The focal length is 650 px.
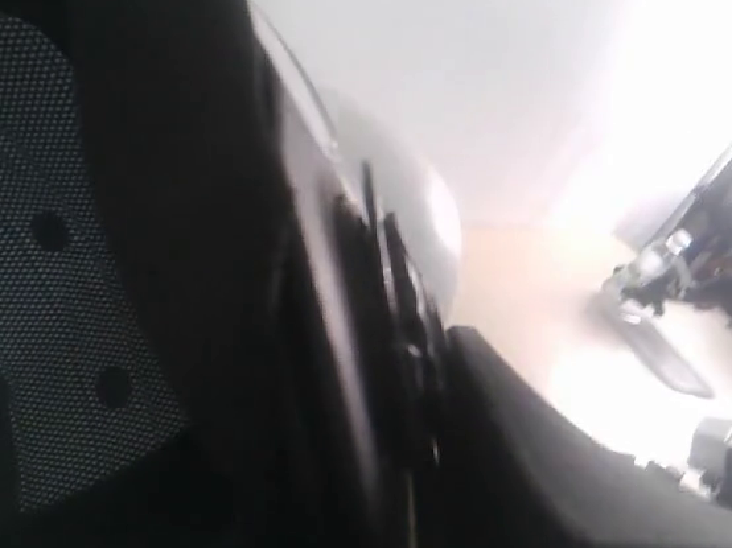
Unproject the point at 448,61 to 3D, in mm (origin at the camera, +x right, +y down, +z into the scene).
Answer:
(130, -335, 1003)

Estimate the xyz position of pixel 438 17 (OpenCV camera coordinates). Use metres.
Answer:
(0.104, -0.370, 0.918)

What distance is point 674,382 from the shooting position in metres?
1.250

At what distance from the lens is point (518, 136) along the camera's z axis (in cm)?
126.9

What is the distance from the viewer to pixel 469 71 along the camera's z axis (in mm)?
1050

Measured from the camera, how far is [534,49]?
3.647 feet

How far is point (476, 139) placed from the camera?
1195mm

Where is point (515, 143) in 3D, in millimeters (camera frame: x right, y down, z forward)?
(300, -262, 1281)

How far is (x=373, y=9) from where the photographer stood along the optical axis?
0.842 m

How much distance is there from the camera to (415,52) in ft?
3.100

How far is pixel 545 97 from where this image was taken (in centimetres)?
122.7

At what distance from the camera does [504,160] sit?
1298 millimetres
